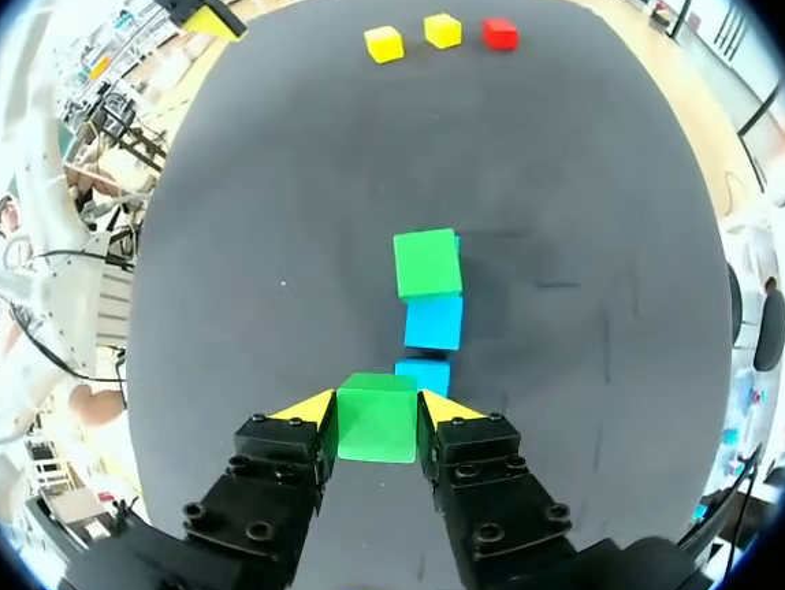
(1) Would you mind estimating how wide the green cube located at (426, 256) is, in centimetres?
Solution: 3
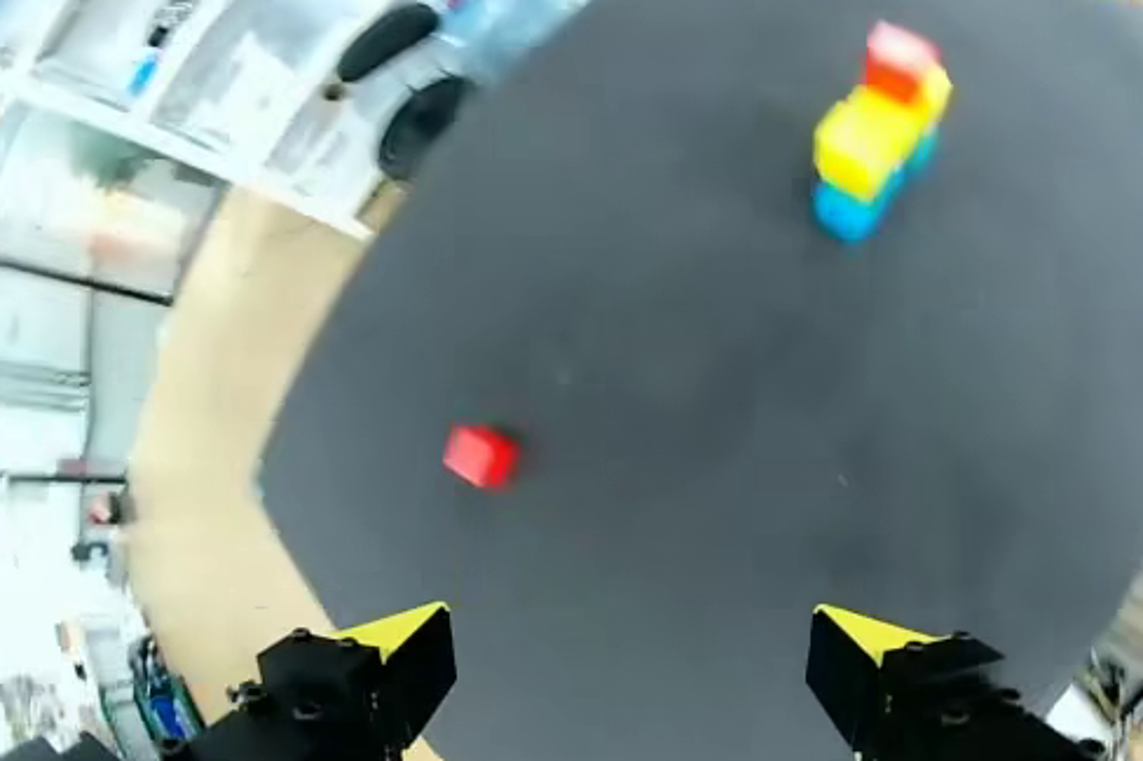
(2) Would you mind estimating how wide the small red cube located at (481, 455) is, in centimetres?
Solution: 5
